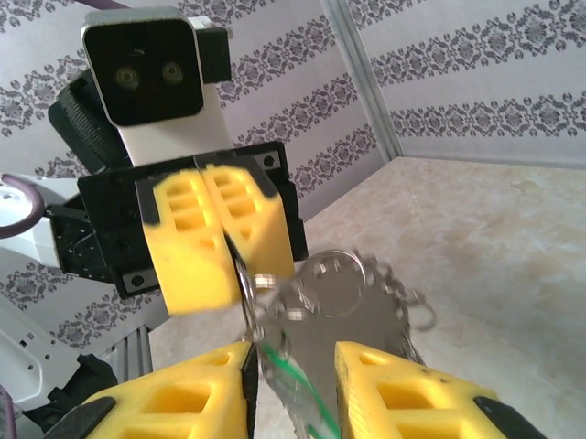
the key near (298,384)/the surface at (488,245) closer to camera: The key near (298,384)
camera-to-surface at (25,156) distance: 63.0 centimetres
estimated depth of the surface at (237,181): 14.9 centimetres
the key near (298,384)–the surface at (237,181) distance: 8.1 centimetres
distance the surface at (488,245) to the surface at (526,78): 28.8 centimetres
